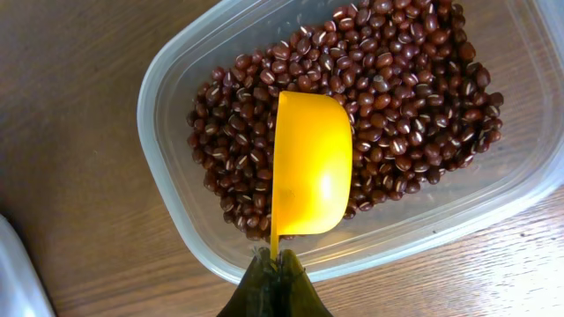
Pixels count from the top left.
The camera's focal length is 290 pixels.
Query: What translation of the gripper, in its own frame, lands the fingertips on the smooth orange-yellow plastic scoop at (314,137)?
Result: right: 0.5 in, up: 1.4 in and forward: 0.9 in
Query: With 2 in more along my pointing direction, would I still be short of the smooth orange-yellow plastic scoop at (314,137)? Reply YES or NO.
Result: NO
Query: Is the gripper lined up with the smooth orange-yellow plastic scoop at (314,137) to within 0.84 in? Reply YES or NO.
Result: NO
